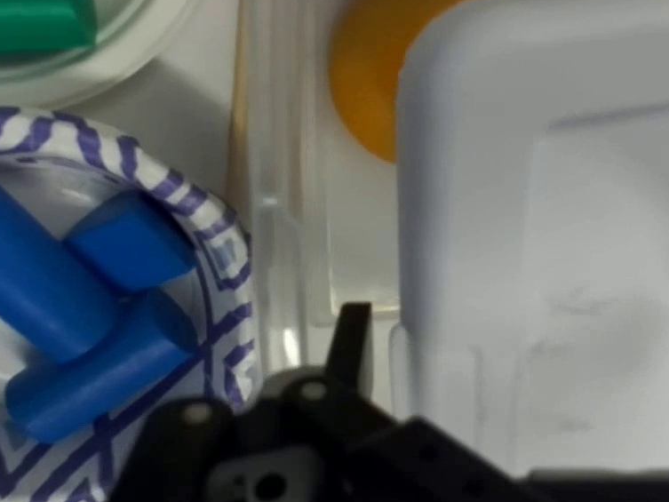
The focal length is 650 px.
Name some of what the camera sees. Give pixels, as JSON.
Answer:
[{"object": "lid", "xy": [650, 154]}]

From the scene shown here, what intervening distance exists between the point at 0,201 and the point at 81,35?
0.060 meters

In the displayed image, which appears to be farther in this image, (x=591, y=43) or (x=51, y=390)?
(x=51, y=390)

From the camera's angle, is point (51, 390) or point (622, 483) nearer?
point (622, 483)

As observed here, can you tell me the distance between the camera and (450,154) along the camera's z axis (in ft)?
0.406

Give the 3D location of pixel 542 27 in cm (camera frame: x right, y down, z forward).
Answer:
(3.9, -4.2, 11.8)

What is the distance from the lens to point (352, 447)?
0.096m

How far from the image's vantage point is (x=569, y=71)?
0.121 metres

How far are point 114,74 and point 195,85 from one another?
27 millimetres

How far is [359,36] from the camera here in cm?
21.7

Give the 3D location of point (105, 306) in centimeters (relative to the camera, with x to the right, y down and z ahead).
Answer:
(-7.6, 1.9, 23.3)

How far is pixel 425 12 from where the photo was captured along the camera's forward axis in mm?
213

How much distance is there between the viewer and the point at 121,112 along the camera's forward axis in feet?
0.740

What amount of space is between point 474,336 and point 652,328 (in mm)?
56

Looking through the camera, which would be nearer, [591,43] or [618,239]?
[591,43]

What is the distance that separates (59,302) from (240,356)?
0.060 meters

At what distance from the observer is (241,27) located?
0.221 metres

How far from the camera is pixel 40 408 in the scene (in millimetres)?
237
